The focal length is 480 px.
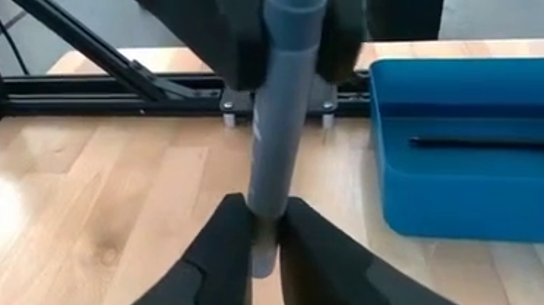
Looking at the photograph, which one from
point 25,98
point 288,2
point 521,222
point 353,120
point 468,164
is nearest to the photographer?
point 288,2

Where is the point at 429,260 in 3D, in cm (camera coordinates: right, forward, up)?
(11.5, 36.8, -8.0)

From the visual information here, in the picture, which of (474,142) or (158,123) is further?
(158,123)

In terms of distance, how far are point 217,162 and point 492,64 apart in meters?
0.28

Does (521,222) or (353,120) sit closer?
(521,222)

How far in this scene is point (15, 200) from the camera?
43.8 centimetres

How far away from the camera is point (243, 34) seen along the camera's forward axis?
65 millimetres

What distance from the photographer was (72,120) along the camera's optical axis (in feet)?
1.80

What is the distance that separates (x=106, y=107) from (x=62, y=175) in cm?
11.3

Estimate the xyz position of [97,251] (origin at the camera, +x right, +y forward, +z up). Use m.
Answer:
(-0.145, 0.384, -0.082)

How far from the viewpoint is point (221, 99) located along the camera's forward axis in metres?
0.52

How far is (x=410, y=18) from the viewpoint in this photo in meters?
2.20

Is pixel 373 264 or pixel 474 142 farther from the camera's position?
pixel 474 142

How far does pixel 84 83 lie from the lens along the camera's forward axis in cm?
57.4

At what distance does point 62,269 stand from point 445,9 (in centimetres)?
281.0

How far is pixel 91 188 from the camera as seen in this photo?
44.7cm

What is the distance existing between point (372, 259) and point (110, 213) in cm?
38.1

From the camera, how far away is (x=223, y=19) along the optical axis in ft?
0.22

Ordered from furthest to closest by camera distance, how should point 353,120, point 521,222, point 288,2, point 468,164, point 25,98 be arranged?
point 25,98 → point 353,120 → point 468,164 → point 521,222 → point 288,2

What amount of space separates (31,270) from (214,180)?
0.18 metres

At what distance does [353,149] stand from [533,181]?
0.17 m

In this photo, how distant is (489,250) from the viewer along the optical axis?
374mm

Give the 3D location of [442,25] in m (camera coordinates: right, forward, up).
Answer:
(0.896, 2.591, 0.677)
